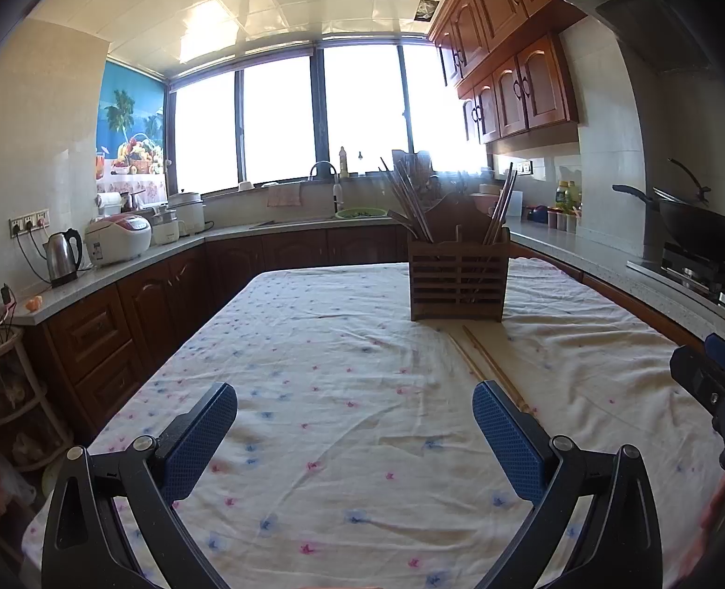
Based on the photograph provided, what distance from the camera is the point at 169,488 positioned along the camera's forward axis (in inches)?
2.00

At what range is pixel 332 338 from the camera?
0.376m

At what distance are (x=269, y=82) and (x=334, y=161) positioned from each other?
3.025ft

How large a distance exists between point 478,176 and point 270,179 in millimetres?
1561

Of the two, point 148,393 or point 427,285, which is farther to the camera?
point 427,285

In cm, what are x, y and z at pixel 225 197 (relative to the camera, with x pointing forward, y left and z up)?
(189.6, 102.0, 73.4)

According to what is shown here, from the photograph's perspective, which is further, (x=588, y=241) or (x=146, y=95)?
(x=146, y=95)

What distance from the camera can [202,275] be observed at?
140.9 cm

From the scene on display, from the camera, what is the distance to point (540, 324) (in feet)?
1.202

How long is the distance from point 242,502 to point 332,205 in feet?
6.228

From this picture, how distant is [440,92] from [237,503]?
2479mm

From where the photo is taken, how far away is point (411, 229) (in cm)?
37.5

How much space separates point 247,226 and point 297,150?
740 millimetres

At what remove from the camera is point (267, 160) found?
198.2 centimetres

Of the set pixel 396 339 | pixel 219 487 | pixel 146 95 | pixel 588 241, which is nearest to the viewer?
pixel 219 487

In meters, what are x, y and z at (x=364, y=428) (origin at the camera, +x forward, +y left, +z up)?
(0.220, -0.002, -0.111)

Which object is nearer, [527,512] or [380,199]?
[527,512]

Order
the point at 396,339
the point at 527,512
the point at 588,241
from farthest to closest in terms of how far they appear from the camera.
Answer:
the point at 588,241 → the point at 396,339 → the point at 527,512

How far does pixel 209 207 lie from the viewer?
1.907 metres

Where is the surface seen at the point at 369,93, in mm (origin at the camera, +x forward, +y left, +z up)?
(1821, -70, 1539)

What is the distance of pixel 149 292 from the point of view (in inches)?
37.82

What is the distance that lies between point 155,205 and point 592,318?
2.412 m

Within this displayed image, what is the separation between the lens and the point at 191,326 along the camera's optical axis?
1.273 m
